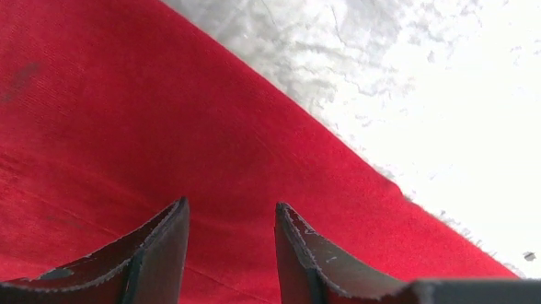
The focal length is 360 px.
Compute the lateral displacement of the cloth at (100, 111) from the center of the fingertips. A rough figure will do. Close to 0.05 metres left.
